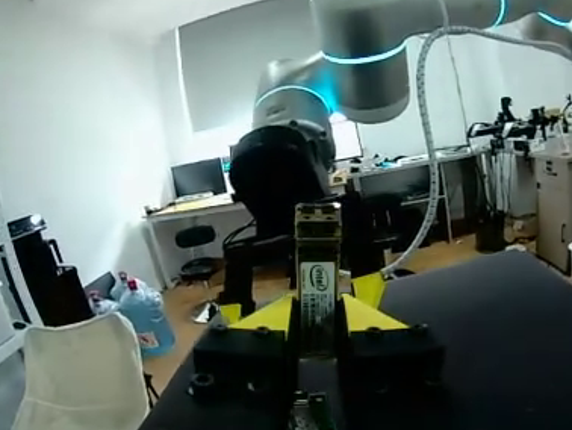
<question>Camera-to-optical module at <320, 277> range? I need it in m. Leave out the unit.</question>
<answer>0.11</answer>
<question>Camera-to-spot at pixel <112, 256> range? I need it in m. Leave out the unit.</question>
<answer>2.29</answer>
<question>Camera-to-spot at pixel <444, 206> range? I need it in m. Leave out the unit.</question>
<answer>2.48</answer>
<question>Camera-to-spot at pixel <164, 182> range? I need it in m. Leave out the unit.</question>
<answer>3.13</answer>
